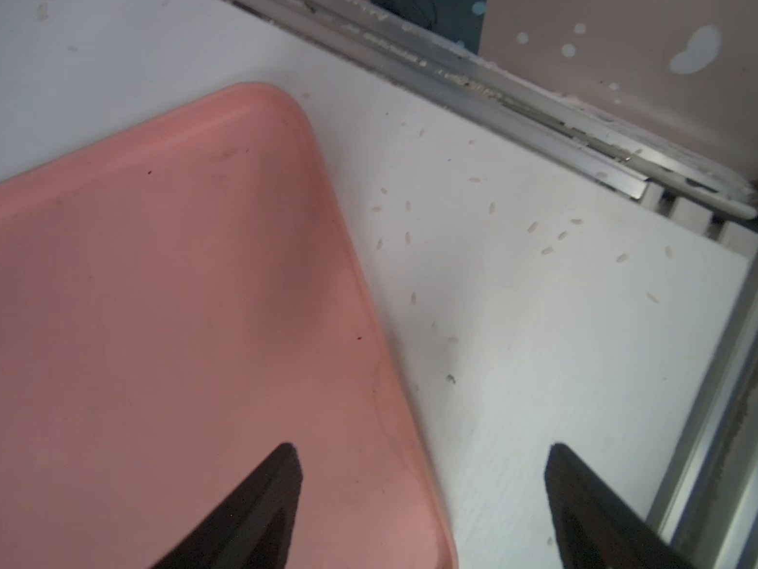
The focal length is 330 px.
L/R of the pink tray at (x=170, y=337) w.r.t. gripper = left
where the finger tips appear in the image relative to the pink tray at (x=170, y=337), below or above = below
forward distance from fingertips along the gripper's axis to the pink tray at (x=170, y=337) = 81 mm
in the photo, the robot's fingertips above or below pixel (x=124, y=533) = above
